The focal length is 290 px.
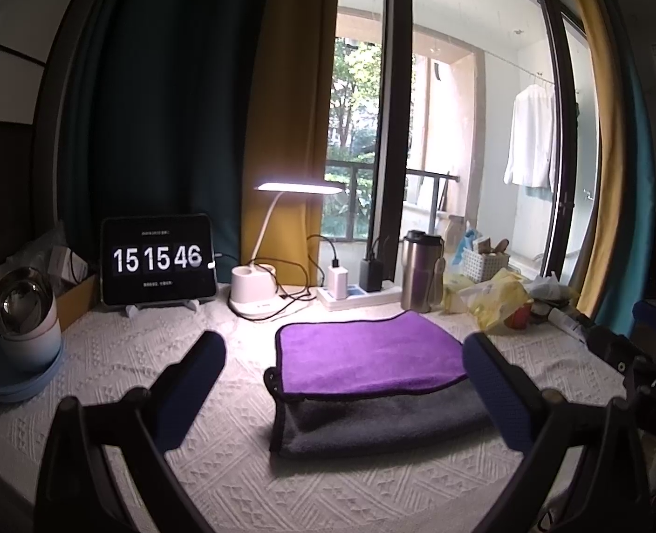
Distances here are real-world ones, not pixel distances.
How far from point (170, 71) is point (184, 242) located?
14.41 inches

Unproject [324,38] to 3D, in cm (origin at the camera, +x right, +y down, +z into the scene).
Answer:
(-1.3, -44.8, 43.3)

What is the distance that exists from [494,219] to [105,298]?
274.9 centimetres

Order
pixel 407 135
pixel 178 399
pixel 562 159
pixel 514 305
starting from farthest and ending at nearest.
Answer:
pixel 562 159
pixel 407 135
pixel 514 305
pixel 178 399

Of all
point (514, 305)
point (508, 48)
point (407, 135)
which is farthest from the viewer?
point (508, 48)

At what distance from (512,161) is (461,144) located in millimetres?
667

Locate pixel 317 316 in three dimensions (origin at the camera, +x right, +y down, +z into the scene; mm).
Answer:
(-22, 97, 550)

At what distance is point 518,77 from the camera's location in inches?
68.14

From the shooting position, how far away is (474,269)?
2.070 feet

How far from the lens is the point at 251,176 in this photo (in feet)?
1.740

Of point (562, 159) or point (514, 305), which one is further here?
point (562, 159)

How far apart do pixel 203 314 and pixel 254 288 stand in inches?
4.51

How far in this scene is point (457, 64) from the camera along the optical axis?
6.568 feet

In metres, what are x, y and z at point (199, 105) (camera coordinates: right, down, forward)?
(-0.262, -0.317, 0.463)

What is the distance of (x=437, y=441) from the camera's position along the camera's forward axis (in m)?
0.249

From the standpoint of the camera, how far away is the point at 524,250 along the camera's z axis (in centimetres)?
215.7

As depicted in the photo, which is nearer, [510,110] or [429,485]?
[429,485]

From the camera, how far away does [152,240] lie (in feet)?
1.624

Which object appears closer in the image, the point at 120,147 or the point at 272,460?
the point at 272,460

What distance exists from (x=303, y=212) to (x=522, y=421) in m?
0.533

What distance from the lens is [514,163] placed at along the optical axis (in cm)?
162.6

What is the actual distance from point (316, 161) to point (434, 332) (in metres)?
0.391

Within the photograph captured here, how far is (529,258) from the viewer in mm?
2070
